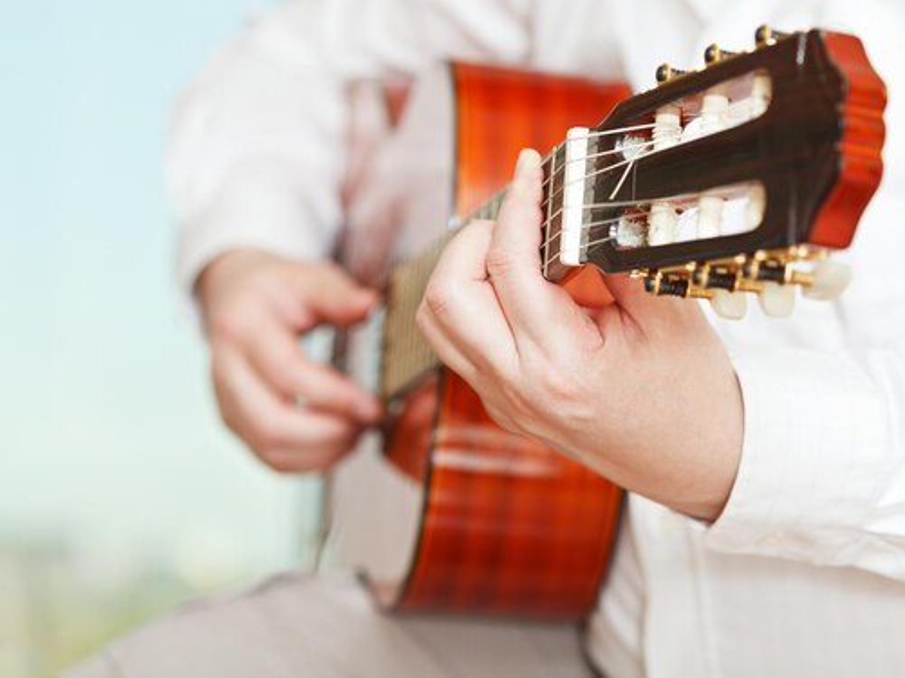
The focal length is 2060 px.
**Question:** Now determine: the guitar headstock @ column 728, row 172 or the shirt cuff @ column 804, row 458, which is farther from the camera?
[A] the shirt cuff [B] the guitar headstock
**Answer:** [A]

